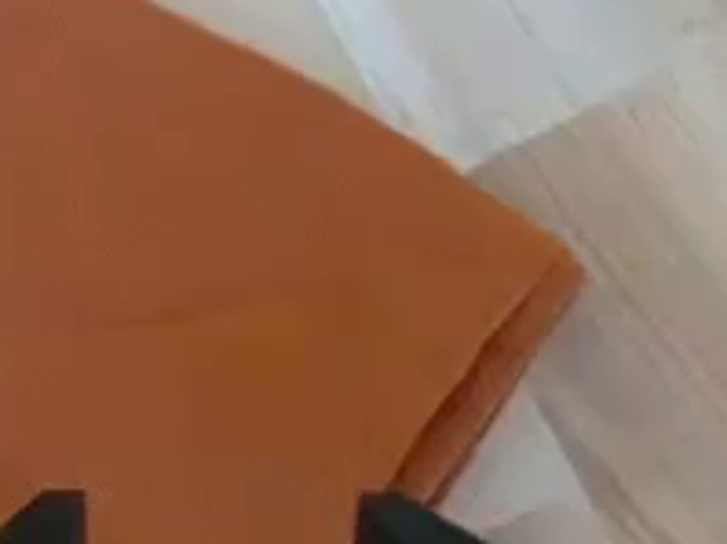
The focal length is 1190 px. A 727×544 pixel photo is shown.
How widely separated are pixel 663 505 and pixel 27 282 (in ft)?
0.35

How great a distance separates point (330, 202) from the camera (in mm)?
195

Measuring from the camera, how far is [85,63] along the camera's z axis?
0.20 m

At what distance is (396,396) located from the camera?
187 millimetres

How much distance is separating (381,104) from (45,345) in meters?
0.07

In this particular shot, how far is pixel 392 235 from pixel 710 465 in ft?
0.20

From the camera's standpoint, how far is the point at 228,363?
189 millimetres

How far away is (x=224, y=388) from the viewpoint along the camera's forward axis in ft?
0.62

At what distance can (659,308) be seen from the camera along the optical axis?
20.0cm

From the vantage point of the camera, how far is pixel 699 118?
207 mm

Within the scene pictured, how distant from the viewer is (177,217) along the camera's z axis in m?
0.19

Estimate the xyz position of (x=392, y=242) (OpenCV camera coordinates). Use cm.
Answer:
(0.4, -0.4, 19.3)

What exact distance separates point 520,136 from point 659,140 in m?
0.02

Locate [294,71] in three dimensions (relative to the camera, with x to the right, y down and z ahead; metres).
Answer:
(-0.012, -0.033, 0.203)

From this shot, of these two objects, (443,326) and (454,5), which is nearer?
(443,326)

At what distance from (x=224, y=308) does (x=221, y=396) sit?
0.56 inches

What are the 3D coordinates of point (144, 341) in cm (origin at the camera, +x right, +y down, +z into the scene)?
(-3.6, 1.1, 19.0)

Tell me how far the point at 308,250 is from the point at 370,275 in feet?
0.04

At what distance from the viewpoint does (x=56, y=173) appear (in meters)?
0.20
